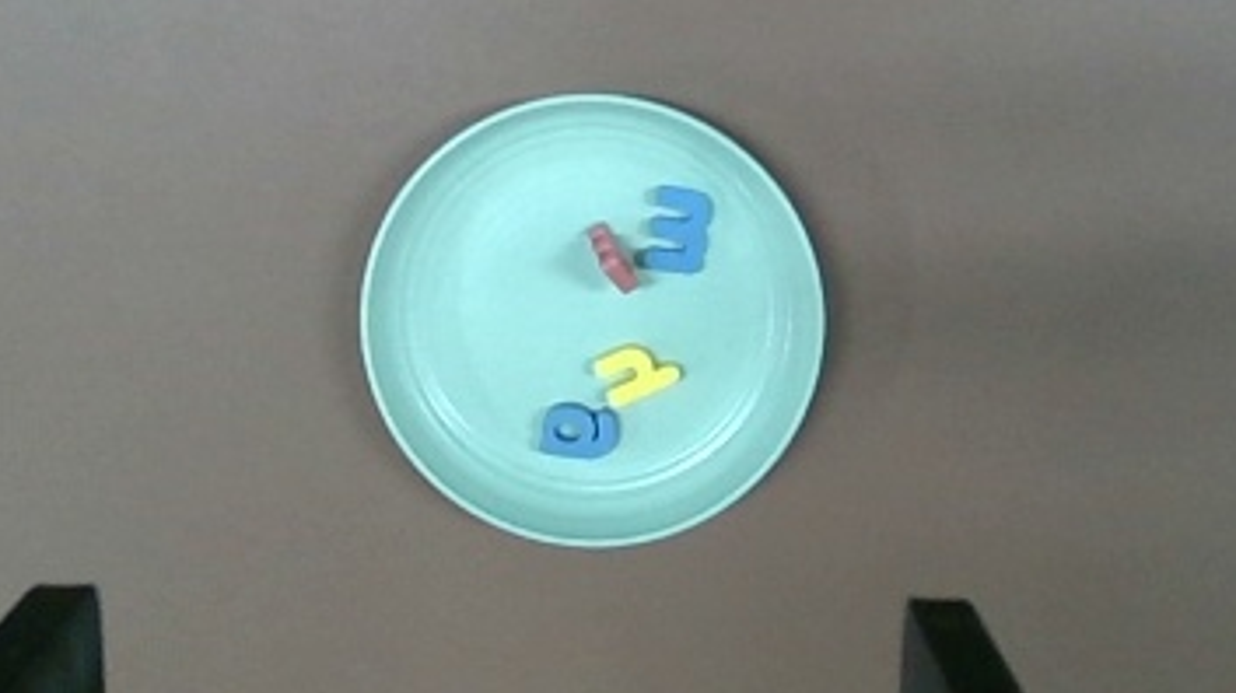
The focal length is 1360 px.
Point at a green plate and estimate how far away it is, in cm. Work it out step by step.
Position in the image: (491, 309)
Endpoints: (362, 320), (824, 320)
Size in the image = 824 - 362 = 462 px
True size ≈ 20.1 cm
Distance from the camera = focal length * true size / size in the image = 1360 * 20.1 / 462 = 59.2 cm
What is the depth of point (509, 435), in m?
0.61
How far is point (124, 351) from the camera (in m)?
0.62
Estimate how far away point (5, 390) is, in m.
0.62
